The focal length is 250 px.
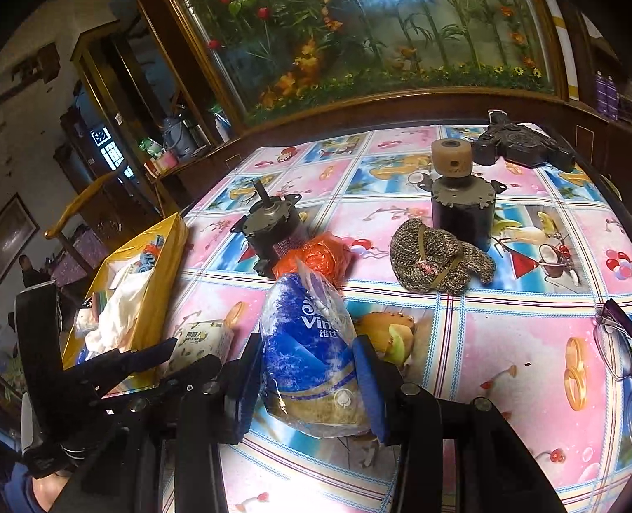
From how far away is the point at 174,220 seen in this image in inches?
15.36

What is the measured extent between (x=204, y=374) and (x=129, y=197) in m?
3.971

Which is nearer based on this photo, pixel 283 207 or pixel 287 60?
pixel 283 207

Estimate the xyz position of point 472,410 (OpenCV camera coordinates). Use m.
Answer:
(0.052, 0.048, 0.059)

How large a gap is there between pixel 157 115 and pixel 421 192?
2.456 m

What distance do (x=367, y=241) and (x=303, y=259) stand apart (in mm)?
78

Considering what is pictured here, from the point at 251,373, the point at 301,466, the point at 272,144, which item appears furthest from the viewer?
the point at 272,144

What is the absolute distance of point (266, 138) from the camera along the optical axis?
1.377m

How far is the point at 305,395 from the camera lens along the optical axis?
0.305ft

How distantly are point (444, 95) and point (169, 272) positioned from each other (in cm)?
120.5

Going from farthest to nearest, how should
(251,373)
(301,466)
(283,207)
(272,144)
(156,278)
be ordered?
(272,144) > (156,278) > (283,207) > (301,466) > (251,373)

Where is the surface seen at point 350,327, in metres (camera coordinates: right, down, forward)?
(0.017, 0.035, 0.121)

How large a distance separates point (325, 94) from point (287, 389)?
4.560 feet

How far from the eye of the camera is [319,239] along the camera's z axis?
0.745 feet

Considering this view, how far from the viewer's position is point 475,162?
11.96 inches

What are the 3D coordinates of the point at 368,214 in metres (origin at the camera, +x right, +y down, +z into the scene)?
(0.061, -0.049, 0.291)

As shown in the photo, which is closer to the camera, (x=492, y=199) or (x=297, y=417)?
(x=297, y=417)

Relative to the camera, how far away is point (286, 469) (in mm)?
121

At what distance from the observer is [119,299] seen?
24.4 centimetres

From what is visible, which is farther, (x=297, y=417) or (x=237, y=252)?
(x=237, y=252)

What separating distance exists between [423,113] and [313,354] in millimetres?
1226

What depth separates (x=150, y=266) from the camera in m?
0.363

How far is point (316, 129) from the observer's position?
124.3 cm
